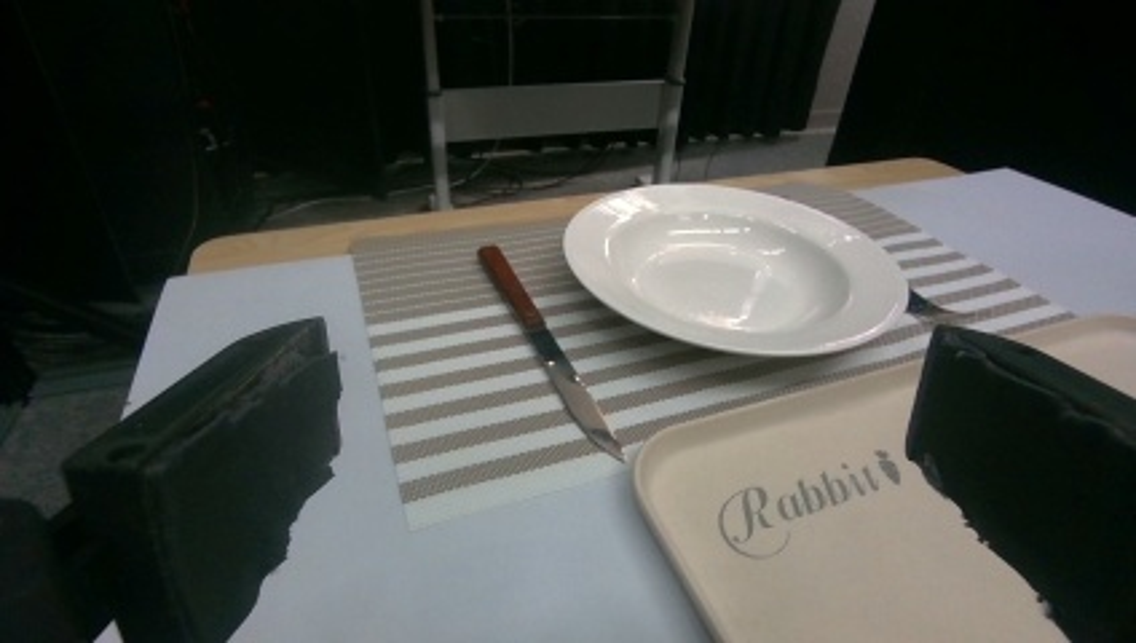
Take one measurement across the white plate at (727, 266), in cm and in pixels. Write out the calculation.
Real size ≈ 20.5 cm
Edges: (567, 236), (903, 304)
Apparent size = √((903 − 567)² + (304 − 236)²) = 343 px
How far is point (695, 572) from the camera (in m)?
0.227
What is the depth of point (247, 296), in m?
0.373
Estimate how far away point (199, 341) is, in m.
0.334
